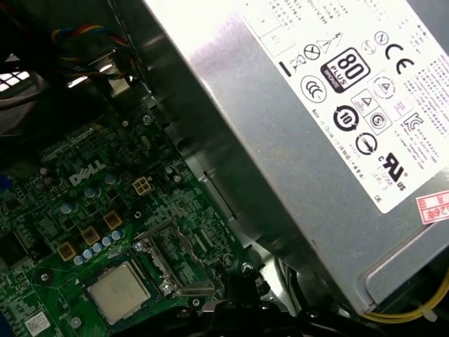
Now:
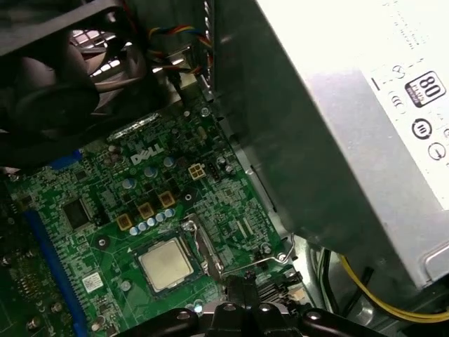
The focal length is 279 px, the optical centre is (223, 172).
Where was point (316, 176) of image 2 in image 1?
[245, 184]
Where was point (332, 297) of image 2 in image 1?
[304, 303]
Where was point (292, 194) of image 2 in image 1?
[239, 203]
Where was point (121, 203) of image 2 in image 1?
[63, 231]
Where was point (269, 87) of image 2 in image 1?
[178, 86]
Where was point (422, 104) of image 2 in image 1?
[344, 88]
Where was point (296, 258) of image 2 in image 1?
[263, 265]
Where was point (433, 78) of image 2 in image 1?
[353, 57]
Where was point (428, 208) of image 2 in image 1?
[362, 214]
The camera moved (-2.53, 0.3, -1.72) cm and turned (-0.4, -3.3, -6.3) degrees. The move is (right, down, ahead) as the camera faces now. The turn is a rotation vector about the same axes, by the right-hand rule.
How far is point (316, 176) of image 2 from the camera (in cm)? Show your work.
Same point in image 1: (245, 184)
Lens distortion: small
With the camera's turn undone = (245, 184) rotated by (0.4, 3.3, 6.3) degrees = (260, 185)
Disparity in x = 260 − 316 = -56 px
Pixels from centre = 260 − 223 = 37 px
Depth = (focal length × move right − pixels from centre × move ahead) / disparity = (279 × (-2.53) − 37 × (-1.72)) / (-56) = (-705.87 − (-63.64)) / (-56) = -642.23 / (-56) = 11.5 cm
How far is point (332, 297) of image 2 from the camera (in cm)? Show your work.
Same point in image 1: (304, 303)
Lens distortion: small
With the camera's turn undone = (304, 303) rotated by (0.4, 3.3, 6.3) degrees = (306, 312)
Disparity in x = 306 − 332 = -26 px
Pixels from centre = 306 − 223 = 83 px
Depth = (focal length × move right − pixels from centre × move ahead) / disparity = (279 × (-2.53) − 83 × (-1.72)) / (-26) = (-705.87 − (-142.76)) / (-26) = -563.11 / (-26) = 21.7 cm
